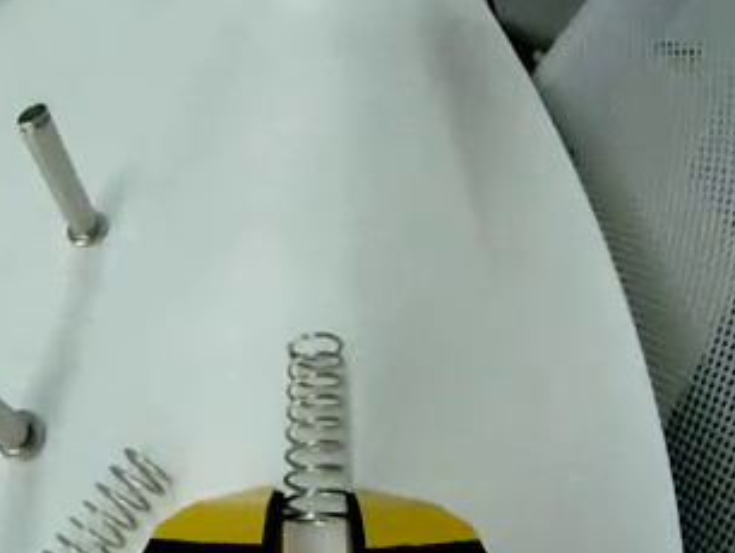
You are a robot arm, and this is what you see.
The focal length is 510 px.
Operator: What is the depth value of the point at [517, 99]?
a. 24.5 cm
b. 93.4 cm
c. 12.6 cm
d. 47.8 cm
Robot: a.
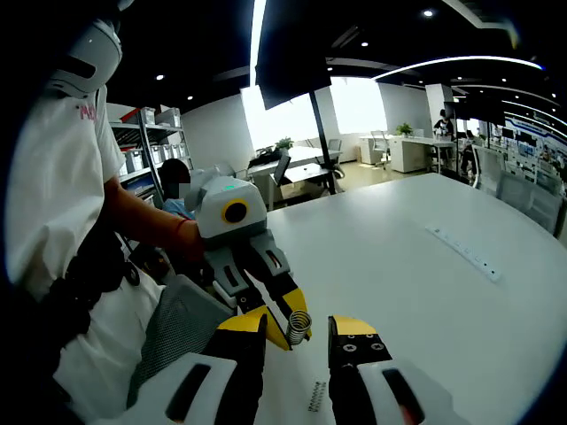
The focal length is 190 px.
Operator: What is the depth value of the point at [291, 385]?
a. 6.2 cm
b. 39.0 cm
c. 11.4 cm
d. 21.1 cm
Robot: d.
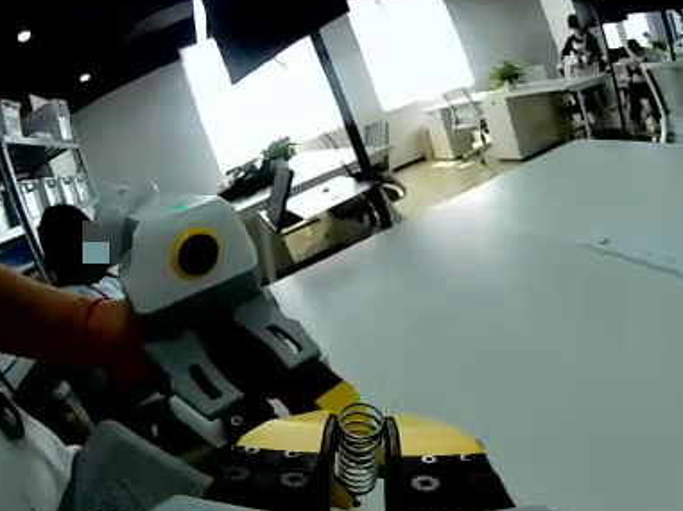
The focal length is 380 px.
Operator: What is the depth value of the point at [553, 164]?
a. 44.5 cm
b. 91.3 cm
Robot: b.
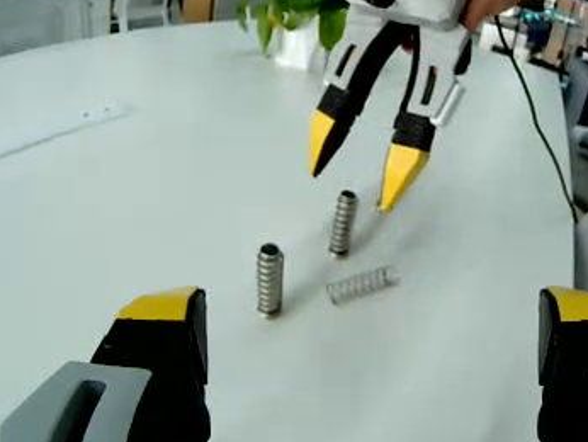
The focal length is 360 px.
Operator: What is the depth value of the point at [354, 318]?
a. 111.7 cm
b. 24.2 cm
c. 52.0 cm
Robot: b.
